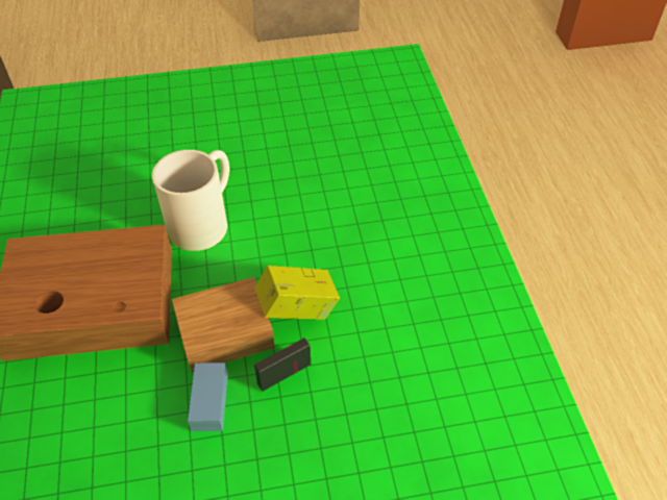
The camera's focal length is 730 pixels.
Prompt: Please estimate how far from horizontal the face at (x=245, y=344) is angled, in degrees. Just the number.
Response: 89

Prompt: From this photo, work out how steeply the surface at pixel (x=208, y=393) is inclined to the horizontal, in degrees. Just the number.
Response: 0

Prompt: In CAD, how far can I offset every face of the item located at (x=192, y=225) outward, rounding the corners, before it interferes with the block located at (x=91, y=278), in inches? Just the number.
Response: 0.3

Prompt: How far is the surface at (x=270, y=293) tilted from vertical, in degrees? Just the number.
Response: 28

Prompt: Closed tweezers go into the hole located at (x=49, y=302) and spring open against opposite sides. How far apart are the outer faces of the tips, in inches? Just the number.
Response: 1.2

